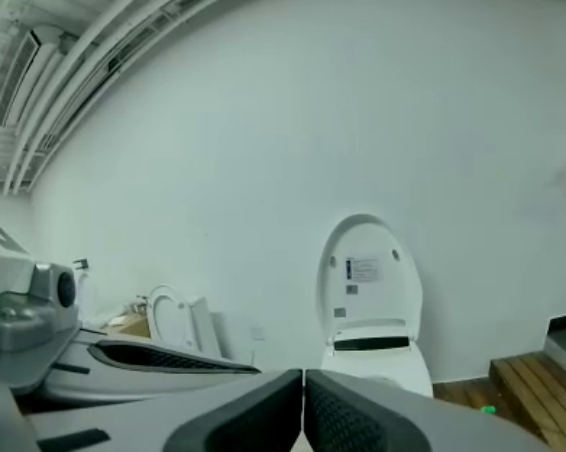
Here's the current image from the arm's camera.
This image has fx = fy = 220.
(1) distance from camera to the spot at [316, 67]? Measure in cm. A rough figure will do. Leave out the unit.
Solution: 101
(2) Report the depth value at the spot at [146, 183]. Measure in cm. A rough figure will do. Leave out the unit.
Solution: 139
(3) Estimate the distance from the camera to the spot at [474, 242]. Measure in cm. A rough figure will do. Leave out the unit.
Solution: 76
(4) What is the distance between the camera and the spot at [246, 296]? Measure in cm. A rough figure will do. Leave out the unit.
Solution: 114
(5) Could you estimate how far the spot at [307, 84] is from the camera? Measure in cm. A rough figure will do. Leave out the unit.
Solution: 103
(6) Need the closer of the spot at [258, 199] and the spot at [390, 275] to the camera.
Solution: spot at [390, 275]
